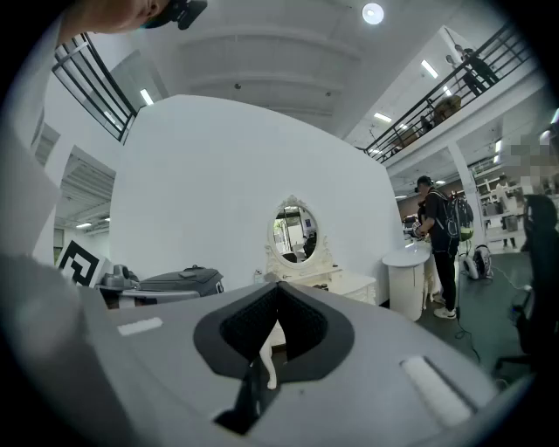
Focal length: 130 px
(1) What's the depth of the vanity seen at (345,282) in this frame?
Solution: roughly 0.975 m
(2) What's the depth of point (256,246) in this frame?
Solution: roughly 1.189 m
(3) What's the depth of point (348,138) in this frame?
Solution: roughly 4.584 m
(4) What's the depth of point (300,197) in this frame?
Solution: roughly 1.352 m
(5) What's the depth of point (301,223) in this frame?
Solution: roughly 1.349 m
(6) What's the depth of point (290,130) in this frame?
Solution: roughly 1.493 m
